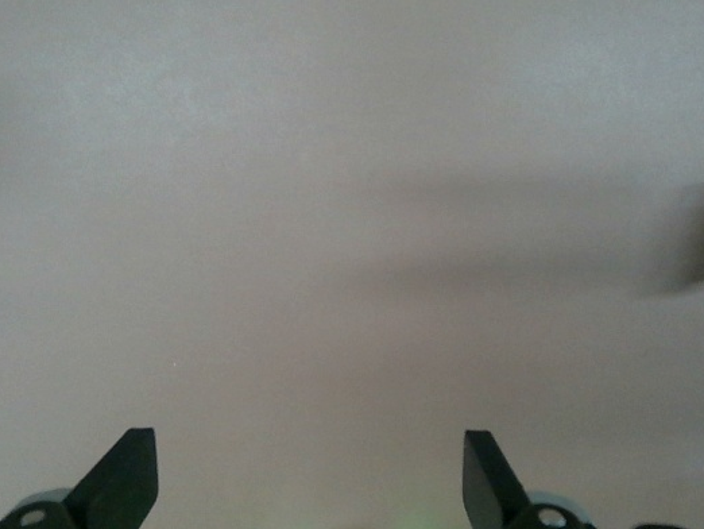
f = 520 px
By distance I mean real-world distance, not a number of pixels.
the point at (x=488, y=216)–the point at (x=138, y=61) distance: 0.427 m
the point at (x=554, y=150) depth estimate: 0.596 m
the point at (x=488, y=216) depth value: 0.610 m
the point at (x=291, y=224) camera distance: 0.604 m
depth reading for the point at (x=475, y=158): 0.595 m
